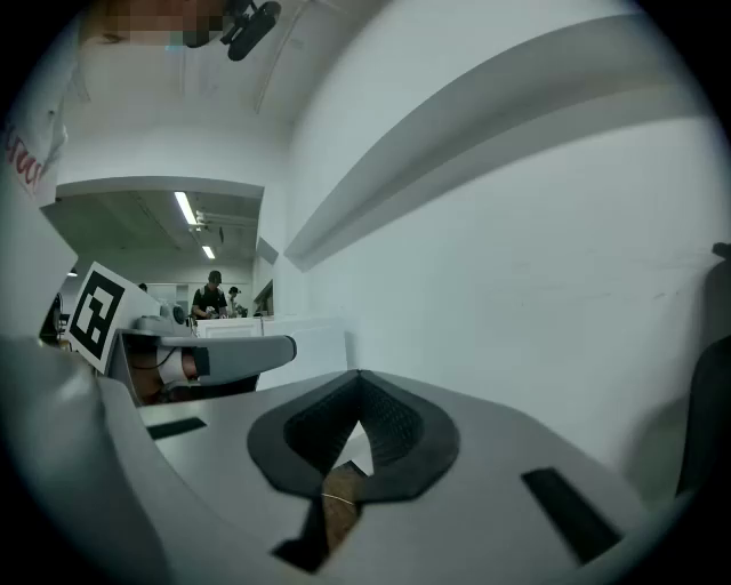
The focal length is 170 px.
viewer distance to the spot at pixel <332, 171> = 0.574 m.
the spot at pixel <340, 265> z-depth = 0.859 m.
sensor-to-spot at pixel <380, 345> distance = 0.634 m.
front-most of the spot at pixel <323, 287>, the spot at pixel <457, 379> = The spot at pixel <457, 379>.
